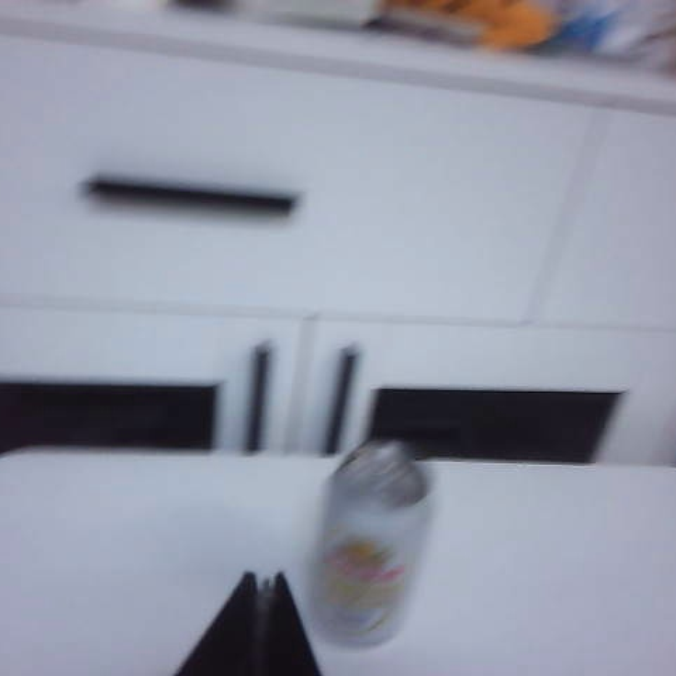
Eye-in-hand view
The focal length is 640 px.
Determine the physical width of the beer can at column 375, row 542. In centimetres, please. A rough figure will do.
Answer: About 6 centimetres, judging by the image.
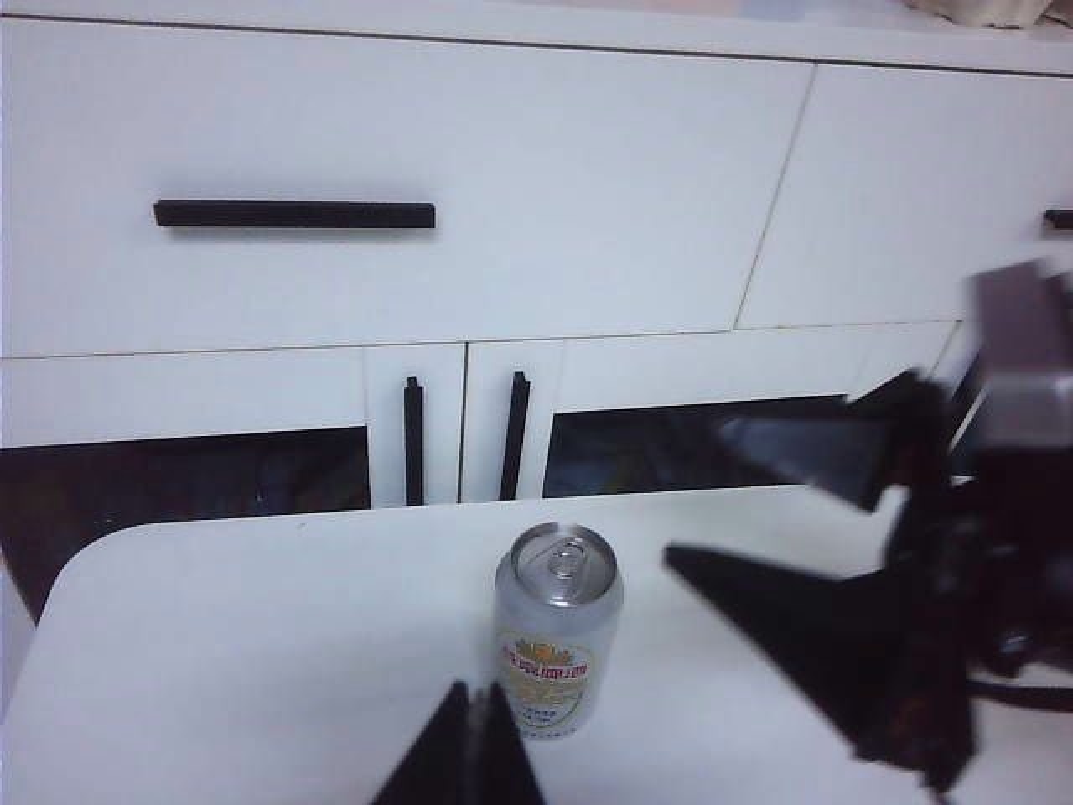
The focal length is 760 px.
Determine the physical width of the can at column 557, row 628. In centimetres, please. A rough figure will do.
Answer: About 6 centimetres, judging by the image.
